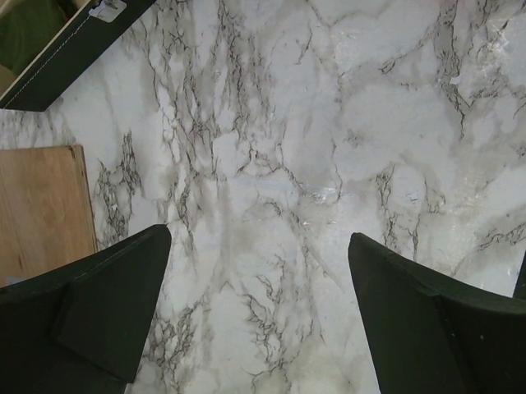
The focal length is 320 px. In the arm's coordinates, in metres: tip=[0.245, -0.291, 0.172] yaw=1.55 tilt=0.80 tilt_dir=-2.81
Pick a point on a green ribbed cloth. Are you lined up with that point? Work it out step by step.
Green ribbed cloth: pixel (28, 28)
Where the gripper would land, going straight down: (315, 199)
Error right in the picture: about -0.269 m
Error up in the picture: about 0.162 m
Picture right, in the arm's axes = (cos(yaw), sin(yaw)) = (cos(1.55), sin(1.55)) = (0.021, 1.000)
Picture up, in the arm's axes = (-sin(yaw), cos(yaw)) = (-1.000, 0.021)
Move = error right * picture right + error up * picture up = -0.269 * (0.021, 1.000) + 0.162 * (-1.000, 0.021) = (-0.168, -0.266) m
Goal = tip + move = (0.245, -0.291) + (-0.168, -0.266) = (0.077, -0.557) m
Length of the move = sqrt((-0.168)^2 + (-0.266)^2) = 0.315 m
Lined up (within 0.02 m)? 0.315 >= 0.02, so no
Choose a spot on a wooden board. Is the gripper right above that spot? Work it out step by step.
Wooden board: pixel (46, 217)
Where the gripper would land, going straight down: (315, 199)
Error right in the picture: about -0.332 m
Error up in the picture: about -0.035 m
Picture right, in the arm's axes = (cos(yaw), sin(yaw)) = (cos(1.55), sin(1.55)) = (0.021, 1.000)
Picture up, in the arm's axes = (-sin(yaw), cos(yaw)) = (-1.000, 0.021)
Move = error right * picture right + error up * picture up = -0.332 * (0.021, 1.000) + (-0.035) * (-1.000, 0.021) = (0.028, -0.333) m
Goal = tip + move = (0.245, -0.291) + (0.028, -0.333) = (0.273, -0.624) m
Length of the move = sqrt(0.028^2 + (-0.333)^2) = 0.334 m
Lined up (within 0.02 m)? 0.334 >= 0.02, so no
